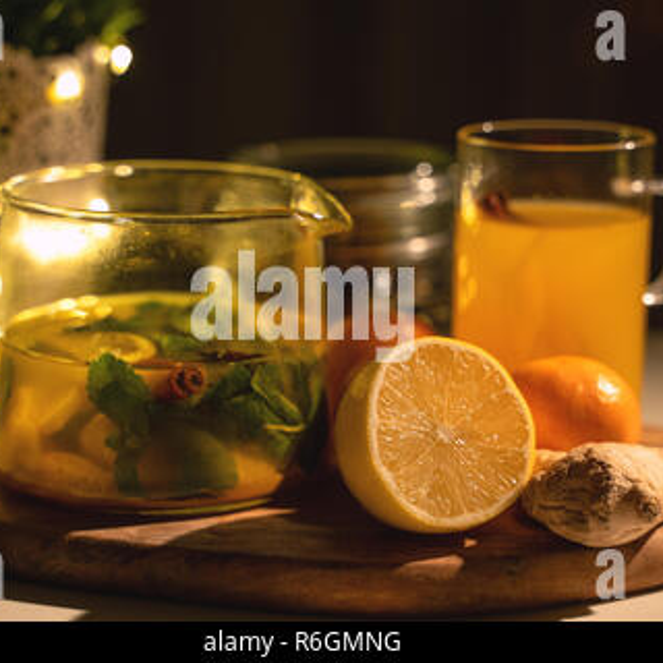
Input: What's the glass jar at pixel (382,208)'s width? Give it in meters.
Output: 0.096 meters
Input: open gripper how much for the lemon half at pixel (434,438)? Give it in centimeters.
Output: 6.4 centimeters
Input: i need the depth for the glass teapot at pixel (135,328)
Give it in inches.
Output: 27.1 inches
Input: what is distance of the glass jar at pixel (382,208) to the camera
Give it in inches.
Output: 35.7 inches
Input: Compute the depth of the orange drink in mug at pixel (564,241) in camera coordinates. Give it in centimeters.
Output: 74.8 centimeters
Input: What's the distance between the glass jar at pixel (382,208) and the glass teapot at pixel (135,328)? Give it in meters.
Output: 0.246 meters
